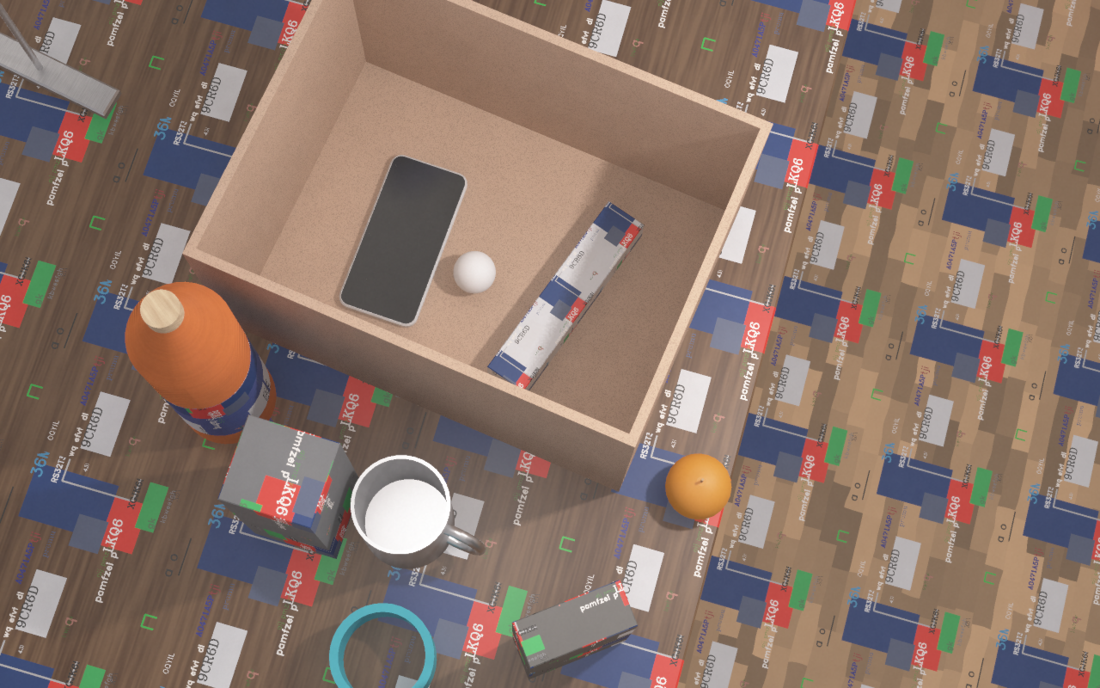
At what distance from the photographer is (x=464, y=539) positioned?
144.7 centimetres

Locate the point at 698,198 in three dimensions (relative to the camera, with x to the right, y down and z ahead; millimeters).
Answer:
(142, -140, 1620)

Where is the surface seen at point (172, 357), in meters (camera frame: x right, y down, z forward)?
(-0.292, 0.010, 1.305)

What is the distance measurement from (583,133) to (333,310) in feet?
1.145

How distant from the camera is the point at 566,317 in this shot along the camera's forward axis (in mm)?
1555

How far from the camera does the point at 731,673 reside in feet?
7.311

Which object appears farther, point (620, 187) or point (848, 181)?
point (848, 181)

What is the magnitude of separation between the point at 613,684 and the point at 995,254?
112.4 cm

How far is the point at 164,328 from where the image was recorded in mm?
1268

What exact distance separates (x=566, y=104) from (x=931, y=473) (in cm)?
99.6

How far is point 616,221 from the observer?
5.179 ft

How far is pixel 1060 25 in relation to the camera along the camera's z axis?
2.466 metres

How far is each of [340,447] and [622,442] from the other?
0.750 ft

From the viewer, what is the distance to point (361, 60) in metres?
1.632

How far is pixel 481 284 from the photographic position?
1565mm

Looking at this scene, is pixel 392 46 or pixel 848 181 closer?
pixel 392 46

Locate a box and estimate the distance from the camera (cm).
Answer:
(290, 486), 134.7 cm

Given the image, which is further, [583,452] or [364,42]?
[364,42]
